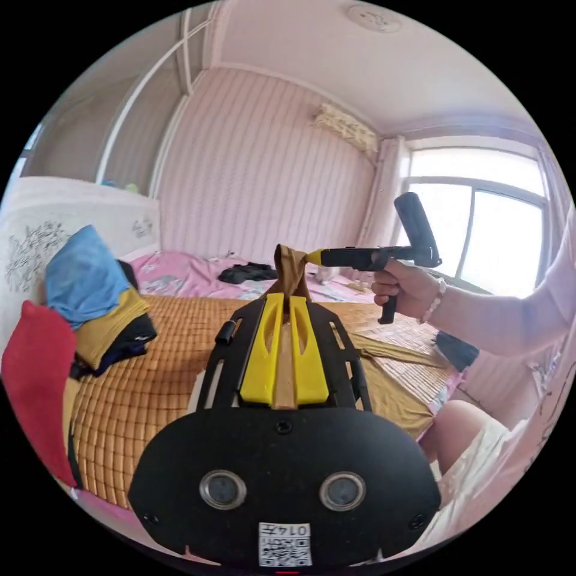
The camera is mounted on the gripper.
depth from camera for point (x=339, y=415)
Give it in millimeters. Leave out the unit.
49
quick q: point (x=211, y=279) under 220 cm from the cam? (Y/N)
Y.
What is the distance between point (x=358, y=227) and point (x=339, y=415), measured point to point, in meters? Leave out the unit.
3.054
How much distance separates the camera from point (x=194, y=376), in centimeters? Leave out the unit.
41.6
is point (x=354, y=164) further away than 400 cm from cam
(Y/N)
N.
